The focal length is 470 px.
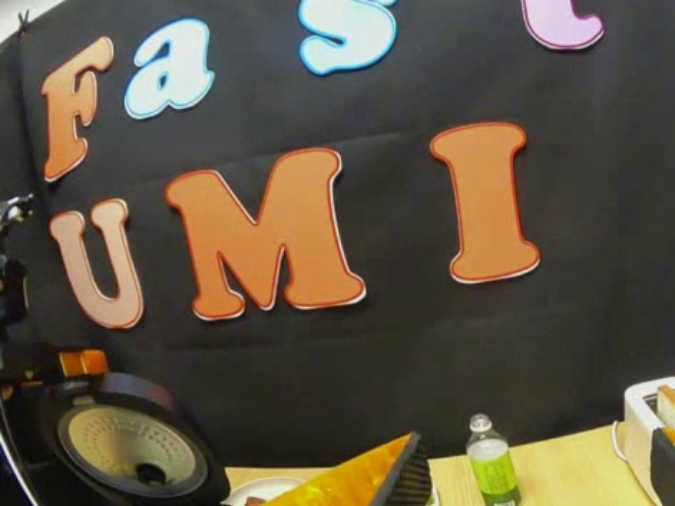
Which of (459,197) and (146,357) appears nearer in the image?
(459,197)

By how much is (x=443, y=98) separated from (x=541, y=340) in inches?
21.67

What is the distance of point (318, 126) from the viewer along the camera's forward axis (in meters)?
0.829

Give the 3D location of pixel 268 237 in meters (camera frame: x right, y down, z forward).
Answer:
(-0.132, -0.031, 0.867)

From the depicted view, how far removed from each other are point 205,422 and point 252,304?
0.362 meters

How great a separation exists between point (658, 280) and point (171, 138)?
1039 mm

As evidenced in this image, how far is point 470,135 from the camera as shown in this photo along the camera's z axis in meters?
0.775

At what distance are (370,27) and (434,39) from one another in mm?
129

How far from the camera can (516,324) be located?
806 mm

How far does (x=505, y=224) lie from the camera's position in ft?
2.570

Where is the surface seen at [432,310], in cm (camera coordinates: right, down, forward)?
(17.1, 12.0, 83.2)

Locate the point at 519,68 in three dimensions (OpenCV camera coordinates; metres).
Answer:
(0.314, -0.396, 0.747)

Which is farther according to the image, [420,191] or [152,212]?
[152,212]

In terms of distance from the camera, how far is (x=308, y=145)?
0.836m

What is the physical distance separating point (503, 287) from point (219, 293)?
0.554 m

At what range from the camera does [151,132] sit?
2.964ft

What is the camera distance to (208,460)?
512 millimetres

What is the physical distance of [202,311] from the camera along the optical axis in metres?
0.923

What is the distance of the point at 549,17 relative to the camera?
28.19 inches

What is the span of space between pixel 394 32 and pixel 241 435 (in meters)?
0.986
